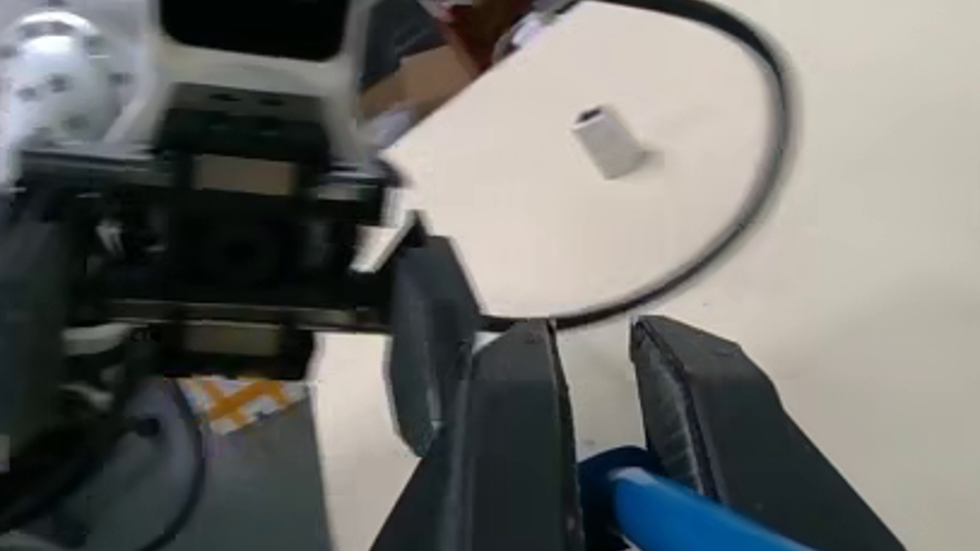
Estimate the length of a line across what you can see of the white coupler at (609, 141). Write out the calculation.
Actual span ≈ 4.0 cm
Edge pixels: (586, 111), (633, 173)
Apparent span = √((633 - 586)² + (173 - 111)²) = 78 px
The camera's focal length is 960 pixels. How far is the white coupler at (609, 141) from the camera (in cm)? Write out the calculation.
Distance = focal length · actual span / apparent span = 960 · 4.0 / 78 = 49.2 cm
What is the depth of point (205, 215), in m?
0.19
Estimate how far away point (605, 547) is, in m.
0.09
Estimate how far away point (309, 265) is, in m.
0.20
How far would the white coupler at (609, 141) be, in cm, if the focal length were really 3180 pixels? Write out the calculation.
Distance = focal length · actual span / apparent span = 3180 · 4.0 / 78 = 163.1 cm
